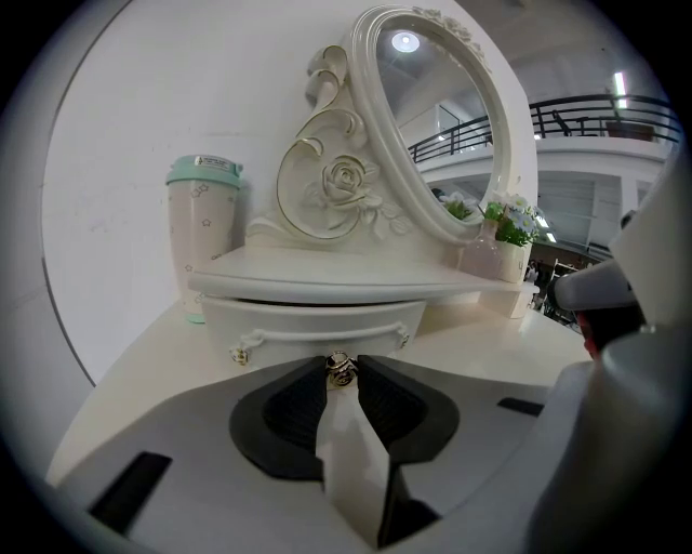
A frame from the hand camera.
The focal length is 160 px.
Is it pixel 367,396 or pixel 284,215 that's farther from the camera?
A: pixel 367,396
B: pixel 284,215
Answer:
B
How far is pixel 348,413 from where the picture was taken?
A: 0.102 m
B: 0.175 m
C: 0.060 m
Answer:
A
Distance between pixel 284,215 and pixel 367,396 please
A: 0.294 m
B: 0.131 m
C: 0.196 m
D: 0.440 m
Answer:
C
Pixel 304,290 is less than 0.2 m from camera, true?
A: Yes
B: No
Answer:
A
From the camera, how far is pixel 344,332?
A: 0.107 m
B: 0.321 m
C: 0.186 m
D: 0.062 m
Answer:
A
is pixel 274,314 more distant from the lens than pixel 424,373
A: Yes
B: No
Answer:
A
